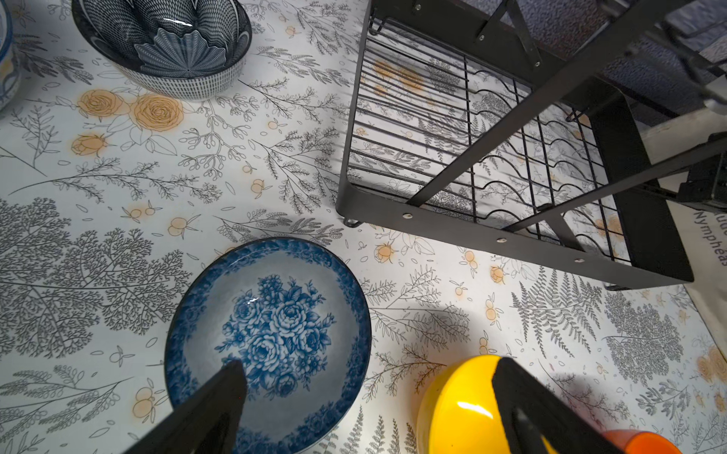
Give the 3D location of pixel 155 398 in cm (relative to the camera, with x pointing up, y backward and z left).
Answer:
(-10.8, -17.0, 14.2)

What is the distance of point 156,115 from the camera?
22.9 centimetres

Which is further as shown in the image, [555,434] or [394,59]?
[394,59]

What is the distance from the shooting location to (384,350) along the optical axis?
0.747 ft

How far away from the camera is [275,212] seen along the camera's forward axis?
0.24 meters

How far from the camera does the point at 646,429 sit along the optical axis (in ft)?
0.95

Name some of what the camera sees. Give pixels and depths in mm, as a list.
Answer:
- bench (118, 177): 204 mm
- blue floral bowl (272, 327): 198 mm

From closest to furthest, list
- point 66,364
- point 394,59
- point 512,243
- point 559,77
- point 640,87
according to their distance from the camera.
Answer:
point 559,77 < point 66,364 < point 512,243 < point 394,59 < point 640,87

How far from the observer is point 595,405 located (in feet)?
0.92

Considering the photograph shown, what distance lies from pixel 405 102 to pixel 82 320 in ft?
1.18

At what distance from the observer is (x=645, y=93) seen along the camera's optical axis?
1.676 ft

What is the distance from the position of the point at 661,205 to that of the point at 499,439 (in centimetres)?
33.6

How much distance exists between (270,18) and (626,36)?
347mm

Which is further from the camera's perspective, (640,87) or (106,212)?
(640,87)

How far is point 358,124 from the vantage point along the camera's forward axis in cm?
29.6

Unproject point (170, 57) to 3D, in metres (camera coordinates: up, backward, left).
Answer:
(0.145, -0.235, 0.181)

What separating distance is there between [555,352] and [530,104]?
0.28 m

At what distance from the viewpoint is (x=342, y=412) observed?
155 mm
